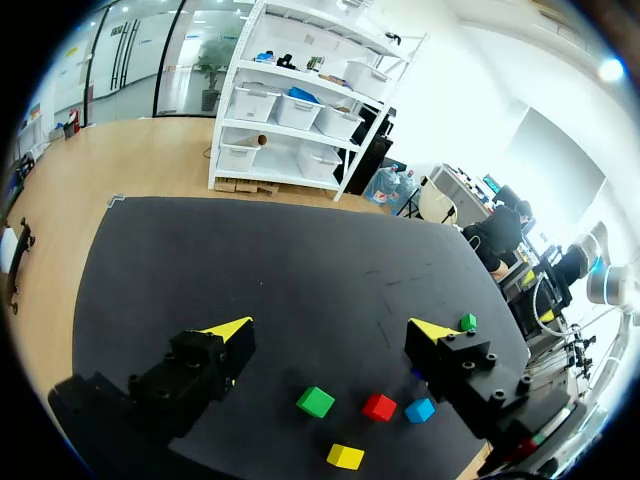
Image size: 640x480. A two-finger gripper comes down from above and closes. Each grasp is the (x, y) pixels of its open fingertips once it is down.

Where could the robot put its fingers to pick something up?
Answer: [[293, 390], [328, 413]]

